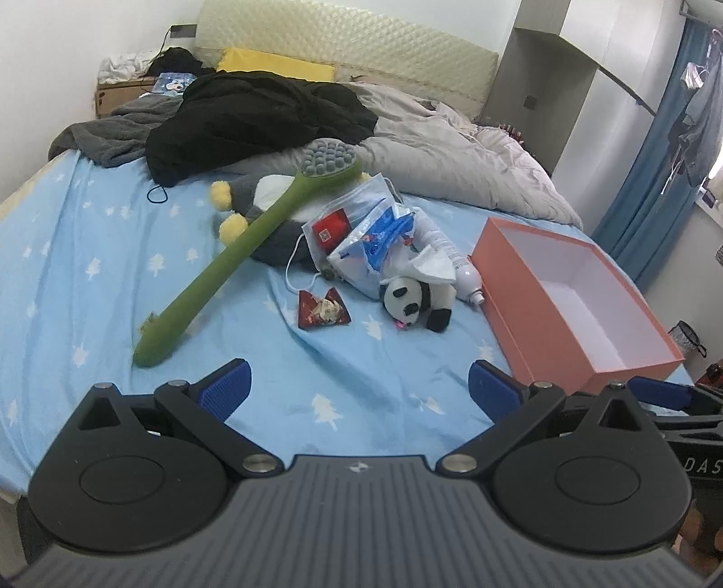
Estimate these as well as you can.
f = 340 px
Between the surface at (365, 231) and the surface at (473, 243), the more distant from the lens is the surface at (473, 243).
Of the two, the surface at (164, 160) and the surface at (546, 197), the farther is the surface at (546, 197).
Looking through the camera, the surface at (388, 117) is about 111.8 centimeters away.
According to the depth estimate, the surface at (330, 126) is 74.7 centimeters from the camera.
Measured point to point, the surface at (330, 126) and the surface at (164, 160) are 39.1 centimeters apart.
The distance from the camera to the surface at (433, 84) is 181.1 centimeters.
